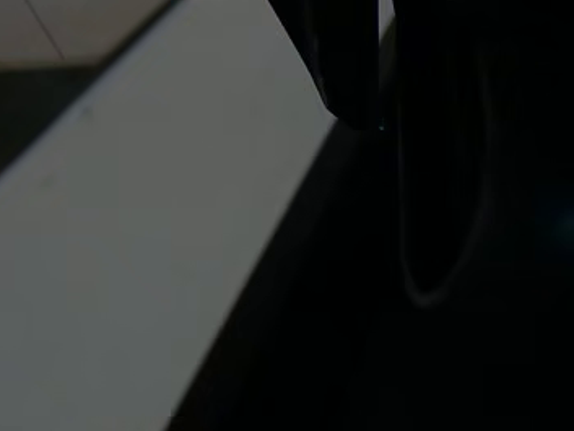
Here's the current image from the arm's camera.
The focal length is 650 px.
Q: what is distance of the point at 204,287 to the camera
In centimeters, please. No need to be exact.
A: 45 centimeters
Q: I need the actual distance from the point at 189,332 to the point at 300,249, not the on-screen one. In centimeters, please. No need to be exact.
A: 9 centimeters
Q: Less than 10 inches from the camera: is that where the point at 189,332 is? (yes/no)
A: no
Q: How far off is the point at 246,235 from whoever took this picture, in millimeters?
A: 472 millimeters
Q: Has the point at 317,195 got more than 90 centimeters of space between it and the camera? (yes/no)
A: no
